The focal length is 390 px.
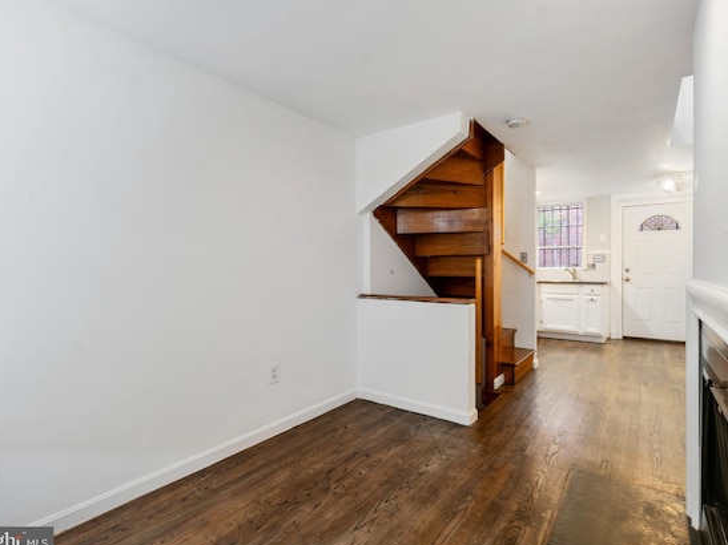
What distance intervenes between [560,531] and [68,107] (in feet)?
9.02

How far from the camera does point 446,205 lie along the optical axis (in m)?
3.30

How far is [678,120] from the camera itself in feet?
9.66

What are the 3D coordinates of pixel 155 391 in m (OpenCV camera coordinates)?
(-1.03, 0.59, 2.01)

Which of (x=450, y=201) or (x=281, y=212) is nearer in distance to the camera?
(x=281, y=212)

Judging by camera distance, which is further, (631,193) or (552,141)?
(631,193)

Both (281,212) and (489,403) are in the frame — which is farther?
(489,403)

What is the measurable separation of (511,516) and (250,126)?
251cm

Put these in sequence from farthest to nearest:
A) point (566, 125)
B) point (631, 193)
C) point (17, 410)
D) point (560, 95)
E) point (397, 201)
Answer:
1. point (631, 193)
2. point (397, 201)
3. point (566, 125)
4. point (560, 95)
5. point (17, 410)

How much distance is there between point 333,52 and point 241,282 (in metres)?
1.37

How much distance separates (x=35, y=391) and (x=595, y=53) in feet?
9.61

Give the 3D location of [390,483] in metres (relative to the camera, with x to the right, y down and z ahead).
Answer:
(0.14, 1.09, 2.02)

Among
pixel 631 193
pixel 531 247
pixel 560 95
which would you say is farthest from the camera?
pixel 631 193

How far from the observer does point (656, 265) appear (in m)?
5.35

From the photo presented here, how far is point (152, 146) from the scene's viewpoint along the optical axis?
1.99m

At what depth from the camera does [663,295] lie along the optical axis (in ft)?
17.5

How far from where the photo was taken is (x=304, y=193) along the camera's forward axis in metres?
2.80

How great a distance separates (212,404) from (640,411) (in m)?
3.04

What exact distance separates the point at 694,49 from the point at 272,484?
2.90m

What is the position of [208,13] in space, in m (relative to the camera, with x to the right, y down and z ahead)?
(-0.65, -1.10, 1.70)

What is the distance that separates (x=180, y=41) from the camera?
1.92m

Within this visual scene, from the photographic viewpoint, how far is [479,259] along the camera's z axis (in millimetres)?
3206

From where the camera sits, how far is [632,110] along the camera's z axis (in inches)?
101
